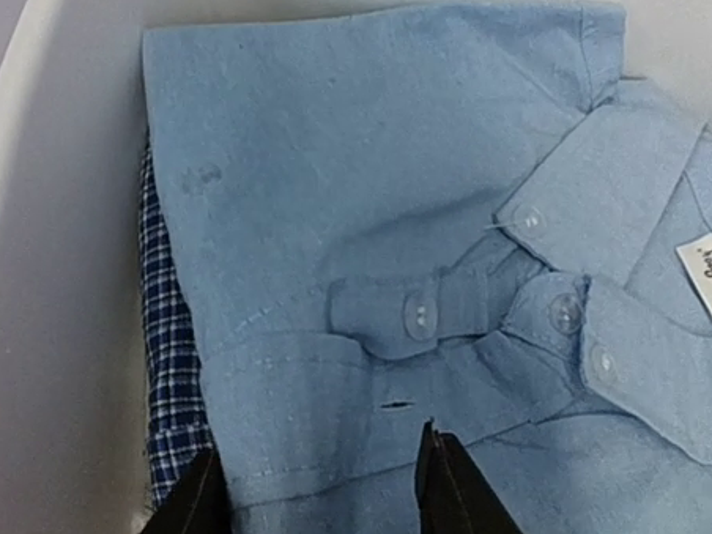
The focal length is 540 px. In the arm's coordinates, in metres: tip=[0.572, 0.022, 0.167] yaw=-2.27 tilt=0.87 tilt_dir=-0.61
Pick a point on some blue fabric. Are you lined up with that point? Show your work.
Blue fabric: at (430, 213)
Going straight down, the gripper lands at: (316, 469)
Error right in the picture ≈ 0.032 m
Error up in the picture ≈ 0.070 m
Picture right, in the arm's axes = (cos(yaw), sin(yaw)) = (cos(-2.27), sin(-2.27)) = (-0.644, -0.765)
Picture up, in the arm's axes = (-sin(yaw), cos(yaw)) = (0.765, -0.644)
Move = error right × picture right + error up × picture up = 0.032 × (-0.644, -0.765) + 0.070 × (0.765, -0.644) = (0.033, -0.070) m
Goal = tip + move = (0.572, 0.022) + (0.033, -0.070) = (0.605, -0.048) m
Distance to move = √(0.033² + (-0.070)²) = 0.077 m
Lined up (within 0.02 m)? 0.077 ≥ 0.02, so no
